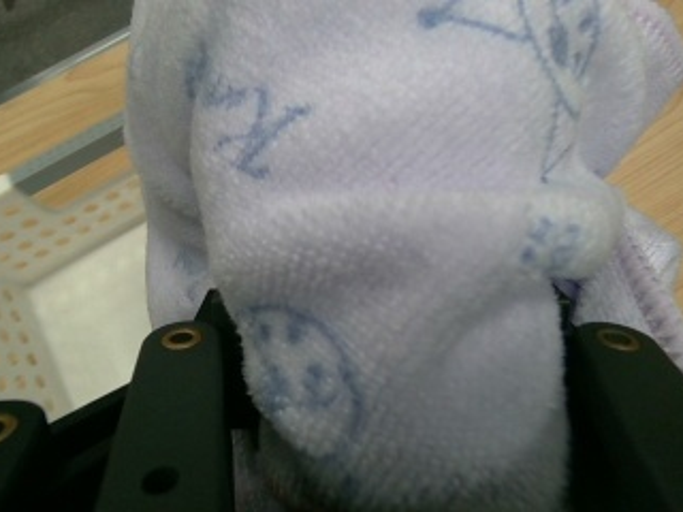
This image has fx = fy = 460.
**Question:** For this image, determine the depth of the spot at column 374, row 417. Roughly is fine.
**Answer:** Approximately 6 centimeters

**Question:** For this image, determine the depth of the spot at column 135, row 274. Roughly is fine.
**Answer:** Approximately 30 centimeters

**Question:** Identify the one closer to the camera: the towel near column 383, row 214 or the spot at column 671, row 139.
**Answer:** The towel near column 383, row 214

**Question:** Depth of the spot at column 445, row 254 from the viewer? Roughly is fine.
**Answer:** Approximately 6 centimeters

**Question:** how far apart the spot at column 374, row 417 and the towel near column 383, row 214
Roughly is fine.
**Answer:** Approximately 3 centimeters

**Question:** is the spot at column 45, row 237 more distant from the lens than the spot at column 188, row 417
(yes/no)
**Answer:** Yes

